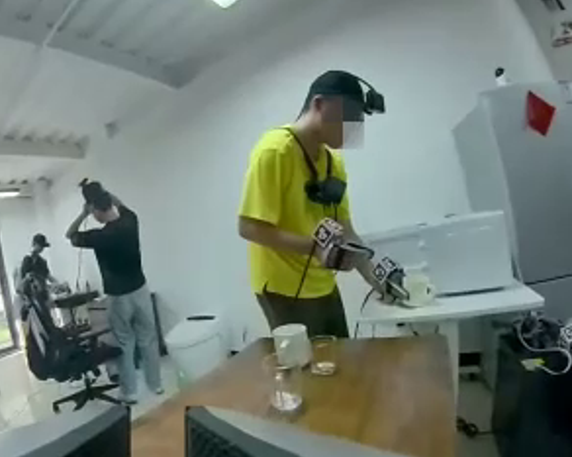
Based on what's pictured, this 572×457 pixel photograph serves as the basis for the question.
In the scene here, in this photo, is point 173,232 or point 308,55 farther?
point 173,232

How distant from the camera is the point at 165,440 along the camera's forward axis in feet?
1.468

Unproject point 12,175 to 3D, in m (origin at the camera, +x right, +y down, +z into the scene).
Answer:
(-4.068, -0.993, 3.253)

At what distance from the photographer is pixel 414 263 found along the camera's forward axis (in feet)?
4.933

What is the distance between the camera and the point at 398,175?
81.98 inches

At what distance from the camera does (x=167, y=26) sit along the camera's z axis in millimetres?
2106

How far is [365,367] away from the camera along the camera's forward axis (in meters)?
0.719

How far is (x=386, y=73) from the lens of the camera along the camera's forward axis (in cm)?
206.7

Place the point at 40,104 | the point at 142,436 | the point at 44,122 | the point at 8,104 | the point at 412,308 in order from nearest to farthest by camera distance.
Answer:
1. the point at 142,436
2. the point at 412,308
3. the point at 8,104
4. the point at 40,104
5. the point at 44,122

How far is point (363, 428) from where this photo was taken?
47.3cm

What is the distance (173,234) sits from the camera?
112.00 inches

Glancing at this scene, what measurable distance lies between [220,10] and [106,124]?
2.065 meters

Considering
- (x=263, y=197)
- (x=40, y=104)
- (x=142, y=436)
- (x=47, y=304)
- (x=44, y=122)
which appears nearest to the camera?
(x=142, y=436)

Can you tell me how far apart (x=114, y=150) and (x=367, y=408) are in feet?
12.029

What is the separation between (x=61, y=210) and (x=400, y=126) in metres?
4.517

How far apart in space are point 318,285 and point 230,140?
5.934ft

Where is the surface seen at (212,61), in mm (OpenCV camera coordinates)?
(-573, -1565, 2589)

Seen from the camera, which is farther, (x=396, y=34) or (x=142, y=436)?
(x=396, y=34)

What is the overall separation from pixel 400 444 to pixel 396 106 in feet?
6.765

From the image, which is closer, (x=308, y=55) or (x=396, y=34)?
(x=396, y=34)

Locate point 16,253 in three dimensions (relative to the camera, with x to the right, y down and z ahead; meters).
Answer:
(-4.332, 0.332, 3.487)

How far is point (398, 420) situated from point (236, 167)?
7.627 ft

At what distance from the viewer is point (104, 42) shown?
6.343 feet
